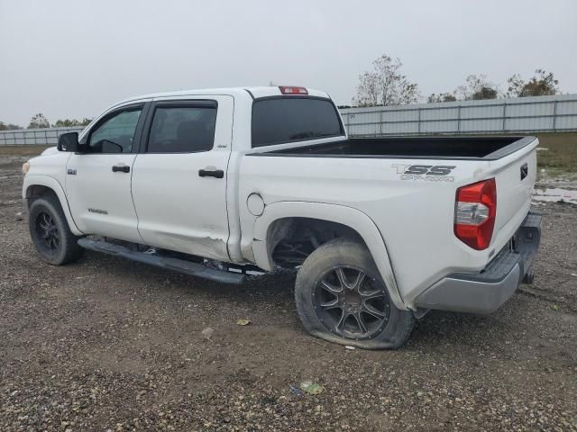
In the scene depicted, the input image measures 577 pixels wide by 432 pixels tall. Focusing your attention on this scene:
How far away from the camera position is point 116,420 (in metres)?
2.98

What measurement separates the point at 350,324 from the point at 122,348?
5.55 feet

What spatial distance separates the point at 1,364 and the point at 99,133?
252 cm

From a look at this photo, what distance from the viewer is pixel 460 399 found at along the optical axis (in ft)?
10.1

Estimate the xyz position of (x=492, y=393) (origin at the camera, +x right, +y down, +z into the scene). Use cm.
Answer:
(122, 107, 313)

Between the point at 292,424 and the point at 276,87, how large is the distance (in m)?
2.89

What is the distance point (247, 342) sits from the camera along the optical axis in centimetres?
394

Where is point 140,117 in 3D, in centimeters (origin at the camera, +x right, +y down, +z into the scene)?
(-140, -93, 493)

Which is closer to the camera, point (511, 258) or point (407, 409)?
point (407, 409)

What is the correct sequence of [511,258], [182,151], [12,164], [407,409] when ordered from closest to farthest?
[407,409] < [511,258] < [182,151] < [12,164]

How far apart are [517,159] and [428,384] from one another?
5.16 feet

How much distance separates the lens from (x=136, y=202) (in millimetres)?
4812

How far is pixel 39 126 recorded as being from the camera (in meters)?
61.1

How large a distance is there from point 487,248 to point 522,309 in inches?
60.1

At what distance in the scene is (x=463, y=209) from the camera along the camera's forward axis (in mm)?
3035

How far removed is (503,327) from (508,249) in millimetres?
660

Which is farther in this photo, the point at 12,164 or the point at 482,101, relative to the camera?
the point at 482,101

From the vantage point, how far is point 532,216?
4297mm

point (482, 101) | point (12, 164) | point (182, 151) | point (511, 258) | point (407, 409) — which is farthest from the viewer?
point (482, 101)

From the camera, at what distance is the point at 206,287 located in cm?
516

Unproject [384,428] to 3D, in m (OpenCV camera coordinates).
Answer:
(0.52, 1.16, 2.85)

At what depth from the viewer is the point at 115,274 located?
5.61 m

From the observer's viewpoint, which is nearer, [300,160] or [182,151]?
[300,160]
